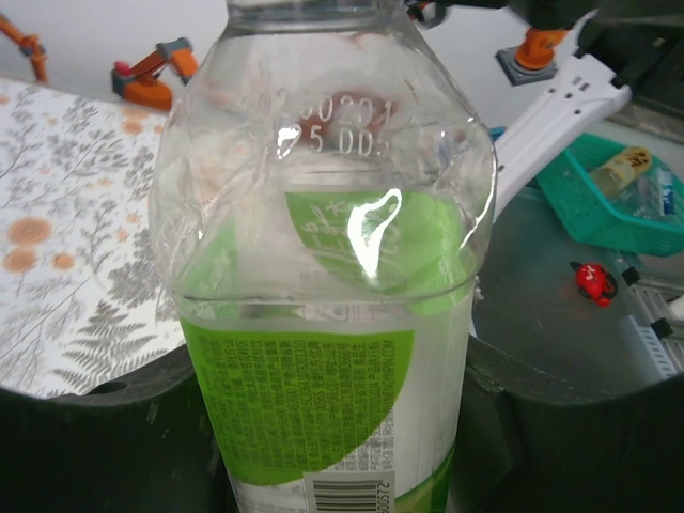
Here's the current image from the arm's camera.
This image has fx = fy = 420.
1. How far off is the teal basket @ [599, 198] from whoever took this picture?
About 28.5 in
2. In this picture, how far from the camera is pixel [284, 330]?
About 2.5 in
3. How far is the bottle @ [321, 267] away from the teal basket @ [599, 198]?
About 31.8 in
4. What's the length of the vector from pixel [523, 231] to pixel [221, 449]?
About 30.5 in
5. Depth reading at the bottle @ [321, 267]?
About 2.5 in
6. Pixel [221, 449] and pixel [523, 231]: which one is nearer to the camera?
Pixel [221, 449]
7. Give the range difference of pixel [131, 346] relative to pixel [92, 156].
About -5.1 in
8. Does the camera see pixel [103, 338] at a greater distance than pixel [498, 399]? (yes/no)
Yes
